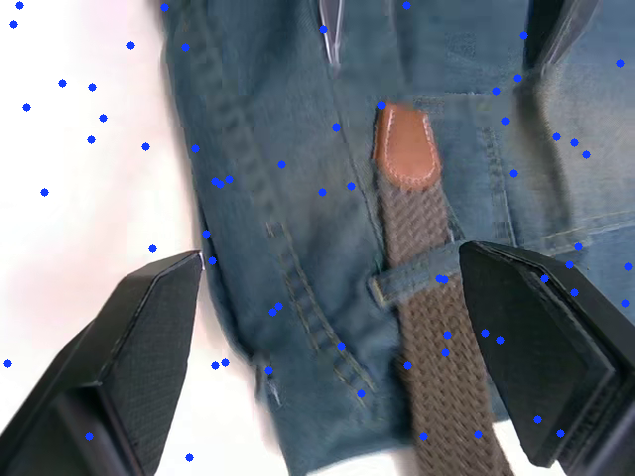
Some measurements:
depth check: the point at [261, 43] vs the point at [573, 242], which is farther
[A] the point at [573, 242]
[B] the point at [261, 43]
[A]

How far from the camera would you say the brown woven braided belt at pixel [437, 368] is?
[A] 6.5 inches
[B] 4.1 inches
[A]

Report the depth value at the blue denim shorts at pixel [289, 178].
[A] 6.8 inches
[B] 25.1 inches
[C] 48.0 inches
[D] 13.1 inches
[A]

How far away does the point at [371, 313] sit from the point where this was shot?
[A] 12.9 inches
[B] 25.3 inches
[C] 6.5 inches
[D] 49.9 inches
[C]

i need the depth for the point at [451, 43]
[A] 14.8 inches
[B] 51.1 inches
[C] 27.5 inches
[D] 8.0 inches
[D]

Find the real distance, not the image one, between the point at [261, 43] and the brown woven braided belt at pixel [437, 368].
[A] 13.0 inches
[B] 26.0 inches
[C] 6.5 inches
[C]

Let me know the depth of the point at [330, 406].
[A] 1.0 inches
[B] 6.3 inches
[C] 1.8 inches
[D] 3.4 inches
[B]

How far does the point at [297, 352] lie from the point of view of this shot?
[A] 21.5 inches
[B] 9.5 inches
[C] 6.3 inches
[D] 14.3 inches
[C]

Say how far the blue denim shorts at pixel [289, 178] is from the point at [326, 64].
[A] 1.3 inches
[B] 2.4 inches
[B]

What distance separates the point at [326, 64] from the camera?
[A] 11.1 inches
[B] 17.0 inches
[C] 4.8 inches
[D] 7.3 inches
[D]

